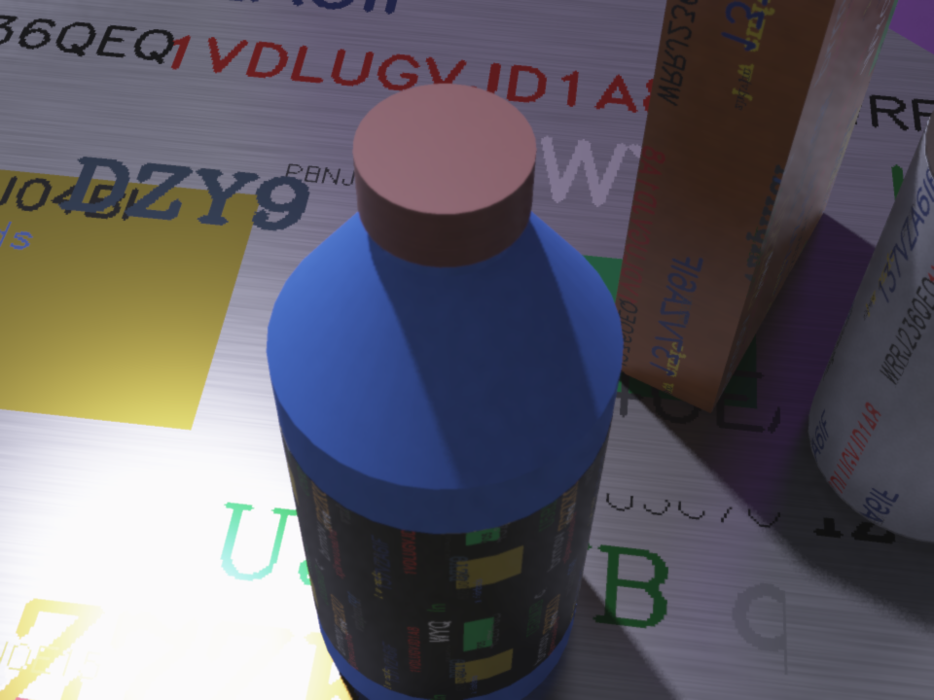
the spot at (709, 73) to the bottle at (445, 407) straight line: 0.113 m.
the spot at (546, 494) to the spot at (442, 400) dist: 0.033 m.
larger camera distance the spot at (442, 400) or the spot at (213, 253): The spot at (213, 253).
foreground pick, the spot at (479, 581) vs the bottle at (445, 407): The bottle at (445, 407).
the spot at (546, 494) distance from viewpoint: 0.242 m.
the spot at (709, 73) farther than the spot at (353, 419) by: 0.059 m.
